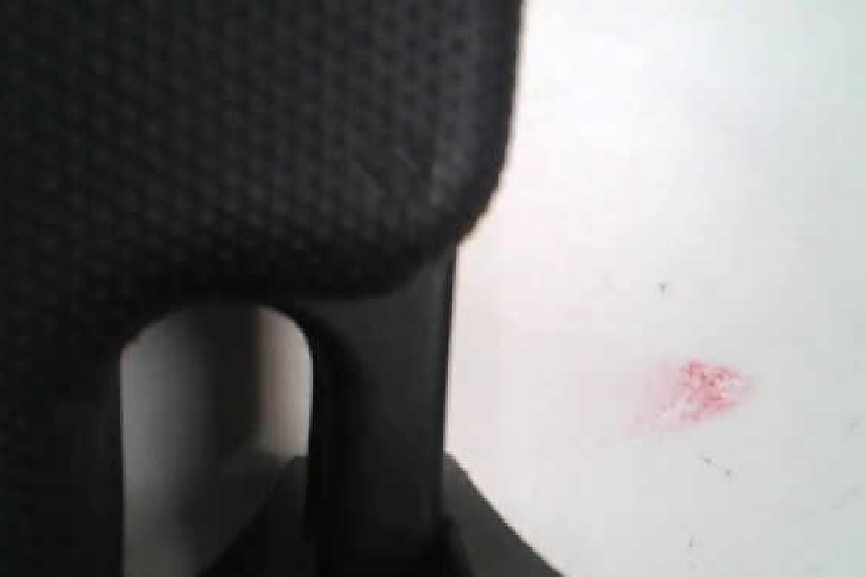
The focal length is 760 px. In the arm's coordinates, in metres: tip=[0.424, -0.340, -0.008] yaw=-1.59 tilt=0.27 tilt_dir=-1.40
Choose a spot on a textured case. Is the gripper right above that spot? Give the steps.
Textured case: at (182, 140)
Where the gripper would land: (352, 495)
Offset right in the image ≈ -0.027 m
Offset up in the image ≈ 0.063 m
Image right, in the arm's axes = (cos(yaw), sin(yaw)) = (cos(-1.59), sin(-1.59)) = (-0.019, -1.000)
Image up, in the arm's axes = (-sin(yaw), cos(yaw)) = (1.000, -0.019)
Move = offset right × image right + offset up × image up = -0.027 × (-0.019, -1.000) + 0.063 × (1.000, -0.019) = (0.064, 0.026) m
Target = tip + move = (0.424, -0.340) + (0.064, 0.026) = (0.488, -0.314) m
Length of the move = √(0.064² + 0.026²) = 0.069 m
Lined up (within 0.02 m)? 0.069 ≥ 0.02, so no
